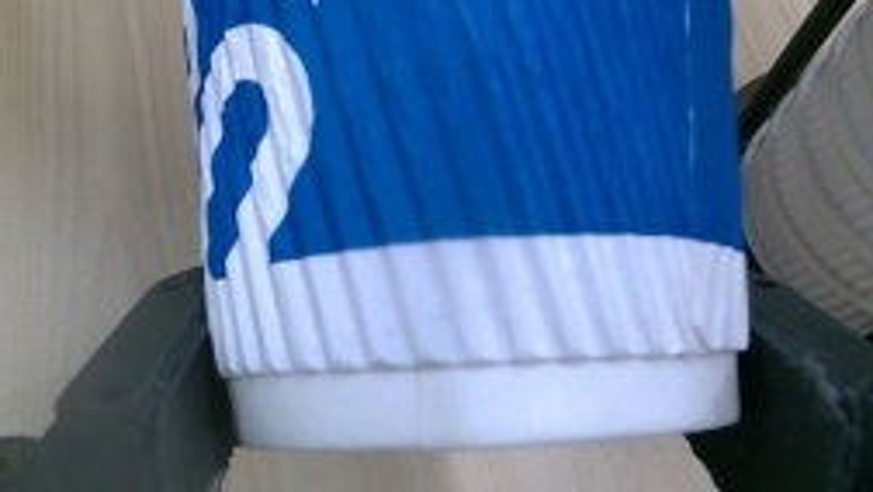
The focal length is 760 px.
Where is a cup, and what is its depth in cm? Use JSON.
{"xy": [459, 32], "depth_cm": 6.4}
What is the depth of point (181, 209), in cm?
21.5
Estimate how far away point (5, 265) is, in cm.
20.8
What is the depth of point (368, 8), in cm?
6.5
